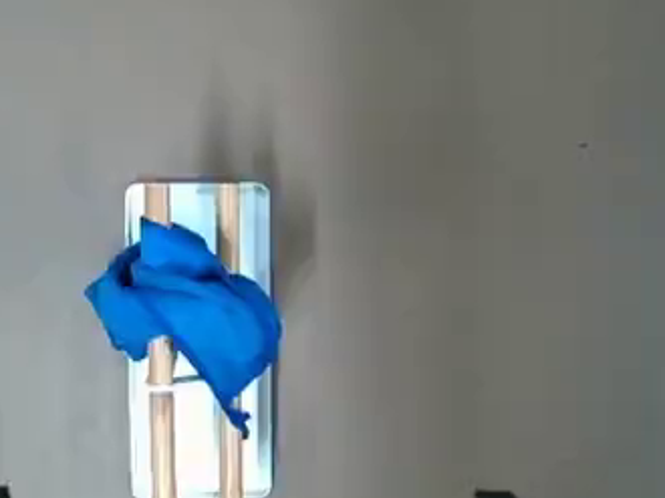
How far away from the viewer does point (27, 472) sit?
0.587 m

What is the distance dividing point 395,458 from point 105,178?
309mm

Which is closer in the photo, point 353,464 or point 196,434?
point 196,434

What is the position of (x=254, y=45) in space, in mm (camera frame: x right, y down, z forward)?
(-58, -151, 578)

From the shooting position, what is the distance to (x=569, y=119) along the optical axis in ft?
1.981

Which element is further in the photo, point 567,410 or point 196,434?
point 567,410

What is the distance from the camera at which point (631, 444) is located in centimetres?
62.9

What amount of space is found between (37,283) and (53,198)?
0.065 m

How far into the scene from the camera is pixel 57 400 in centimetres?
58.5

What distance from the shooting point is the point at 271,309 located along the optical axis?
19.14 inches

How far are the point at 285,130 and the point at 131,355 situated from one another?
213 millimetres

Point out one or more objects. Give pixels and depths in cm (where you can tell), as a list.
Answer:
- rag rack [254, 462]
- blue rag [186, 311]: 43.8 cm

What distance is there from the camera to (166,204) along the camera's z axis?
45.3cm

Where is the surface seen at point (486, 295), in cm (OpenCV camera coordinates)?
(11.8, 3.6, 60.8)

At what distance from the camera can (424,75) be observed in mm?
591

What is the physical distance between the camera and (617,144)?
0.608 metres
